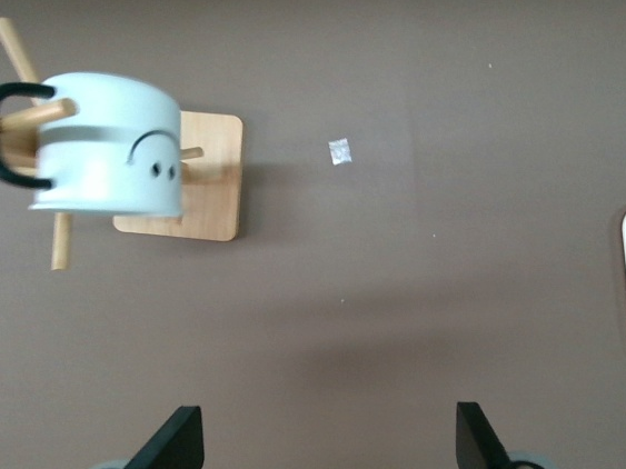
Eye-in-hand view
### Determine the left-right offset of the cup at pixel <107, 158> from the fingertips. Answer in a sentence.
I need to move sideways to line up with the cup at pixel <107, 158>, and the move is 0.14 m to the left.

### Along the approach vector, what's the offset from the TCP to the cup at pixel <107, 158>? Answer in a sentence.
Depth-wise, along the approach, the cup at pixel <107, 158> lies in front of the fingers by 0.10 m.

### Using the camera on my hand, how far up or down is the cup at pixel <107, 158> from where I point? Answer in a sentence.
For the arm to point straight at the cup at pixel <107, 158>, its up/down shift in the gripper's own frame is 0.11 m up.

